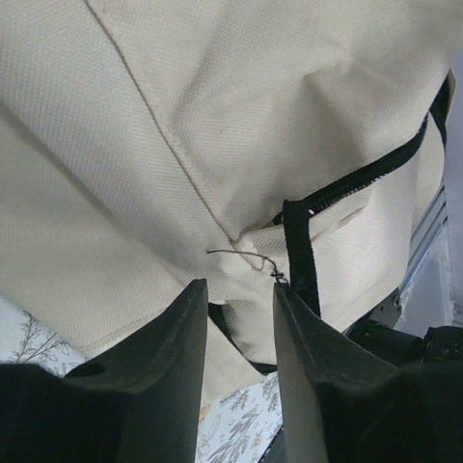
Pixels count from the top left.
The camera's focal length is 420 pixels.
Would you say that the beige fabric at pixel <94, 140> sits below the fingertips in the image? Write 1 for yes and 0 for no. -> 0
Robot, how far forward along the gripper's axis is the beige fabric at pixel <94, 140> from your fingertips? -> 0.4 inches
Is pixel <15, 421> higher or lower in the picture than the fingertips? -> lower
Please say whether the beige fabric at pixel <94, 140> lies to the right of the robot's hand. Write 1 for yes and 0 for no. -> 0
